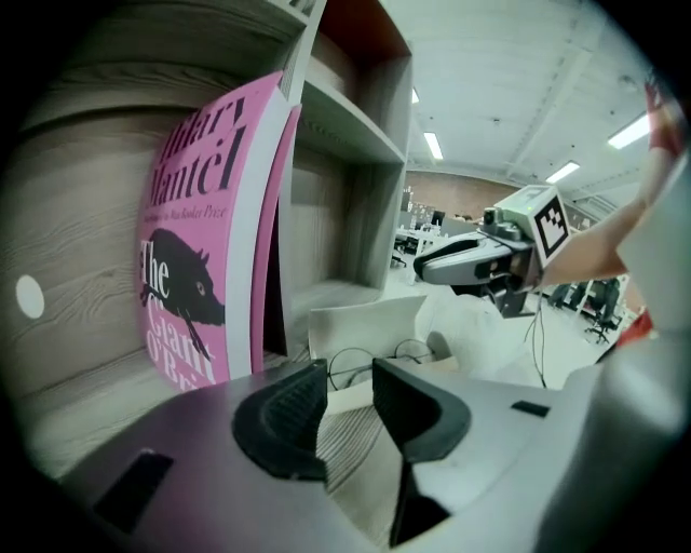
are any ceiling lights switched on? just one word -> yes
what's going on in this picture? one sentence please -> a gripper is in front of a wooden shelf with a pink book standing in it, and another gripper with a black and white marker is visible in an office-like room behind.
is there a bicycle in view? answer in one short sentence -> no, there's no bicycle in view.
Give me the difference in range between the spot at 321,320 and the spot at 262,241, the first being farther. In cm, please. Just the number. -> 9.7
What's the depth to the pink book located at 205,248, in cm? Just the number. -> 6.8
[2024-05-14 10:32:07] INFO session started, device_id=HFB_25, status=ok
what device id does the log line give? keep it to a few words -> HFB_25
